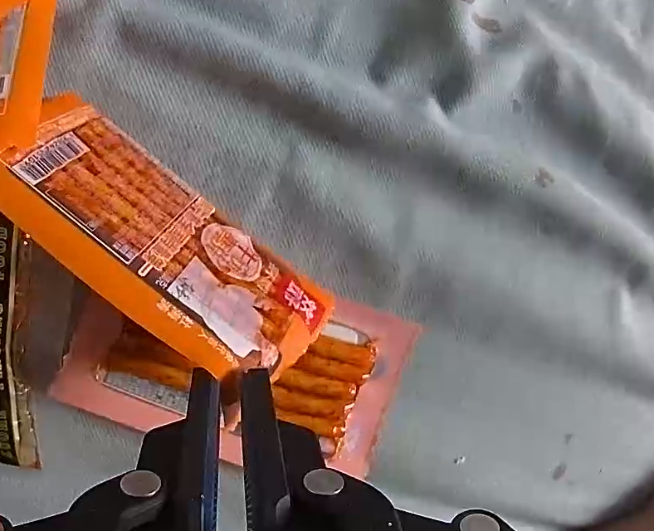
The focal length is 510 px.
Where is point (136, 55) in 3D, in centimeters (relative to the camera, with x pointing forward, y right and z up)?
(13.4, -5.3, 6.1)

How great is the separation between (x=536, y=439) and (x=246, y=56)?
0.165 m

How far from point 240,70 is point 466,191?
79mm

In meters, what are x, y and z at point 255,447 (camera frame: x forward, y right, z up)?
(0.089, -0.012, -0.032)

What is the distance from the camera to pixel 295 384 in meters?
0.147

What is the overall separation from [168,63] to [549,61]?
135 millimetres

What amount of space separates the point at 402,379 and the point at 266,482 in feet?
0.290

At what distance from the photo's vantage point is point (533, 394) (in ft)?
0.572

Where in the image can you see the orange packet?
(147, 228)

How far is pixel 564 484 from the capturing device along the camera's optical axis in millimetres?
186

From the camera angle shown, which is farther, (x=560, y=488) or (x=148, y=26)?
(x=560, y=488)

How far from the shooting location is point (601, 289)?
17.9 centimetres

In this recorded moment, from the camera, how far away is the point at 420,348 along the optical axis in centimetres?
16.3

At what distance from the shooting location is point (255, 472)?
0.268 feet

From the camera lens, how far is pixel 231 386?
0.383 ft

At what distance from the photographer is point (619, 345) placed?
18.6 cm

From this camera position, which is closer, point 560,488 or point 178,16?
point 178,16
